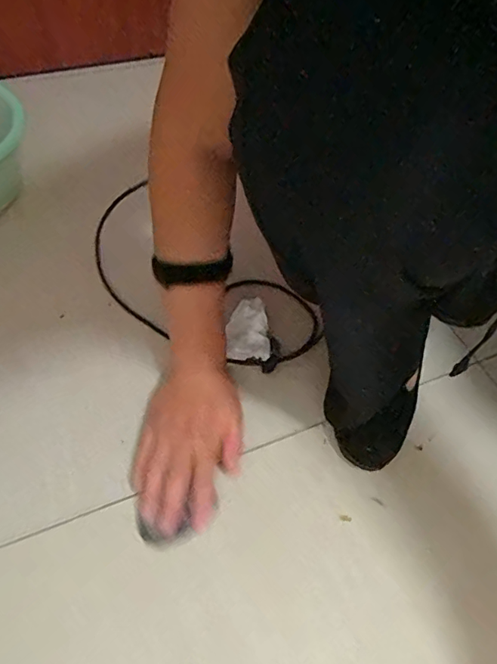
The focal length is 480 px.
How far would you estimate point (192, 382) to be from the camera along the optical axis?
1.578ft

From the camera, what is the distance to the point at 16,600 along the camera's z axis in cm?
41.1

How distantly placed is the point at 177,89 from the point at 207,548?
0.390 metres

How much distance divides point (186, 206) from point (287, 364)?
0.216 meters

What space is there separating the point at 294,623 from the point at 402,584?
0.112 meters

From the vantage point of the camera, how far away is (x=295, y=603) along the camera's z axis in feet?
1.399

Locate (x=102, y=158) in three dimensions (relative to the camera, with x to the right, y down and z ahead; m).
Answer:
(-0.231, -0.274, 0.757)

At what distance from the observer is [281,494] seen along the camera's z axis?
0.471m

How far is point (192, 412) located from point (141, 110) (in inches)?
21.69

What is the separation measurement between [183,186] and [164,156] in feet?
0.092

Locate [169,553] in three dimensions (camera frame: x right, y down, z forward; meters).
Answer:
(-0.071, 0.199, 0.432)

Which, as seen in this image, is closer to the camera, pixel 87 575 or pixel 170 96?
pixel 170 96

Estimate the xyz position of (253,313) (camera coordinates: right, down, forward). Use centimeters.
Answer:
(0.5, -2.1, 53.6)

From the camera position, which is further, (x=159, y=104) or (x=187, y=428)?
(x=187, y=428)

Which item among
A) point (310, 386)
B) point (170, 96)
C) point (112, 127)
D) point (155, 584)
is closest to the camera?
point (170, 96)

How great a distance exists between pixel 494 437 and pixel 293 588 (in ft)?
0.930

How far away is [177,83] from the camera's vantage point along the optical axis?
36.0 centimetres

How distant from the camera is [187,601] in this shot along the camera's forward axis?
41.7 centimetres

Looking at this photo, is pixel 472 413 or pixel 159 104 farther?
pixel 472 413

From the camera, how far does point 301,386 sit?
0.531 meters

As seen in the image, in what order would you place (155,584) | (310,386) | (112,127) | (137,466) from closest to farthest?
(155,584)
(137,466)
(310,386)
(112,127)

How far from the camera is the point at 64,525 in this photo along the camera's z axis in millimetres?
440

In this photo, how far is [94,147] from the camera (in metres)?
0.750
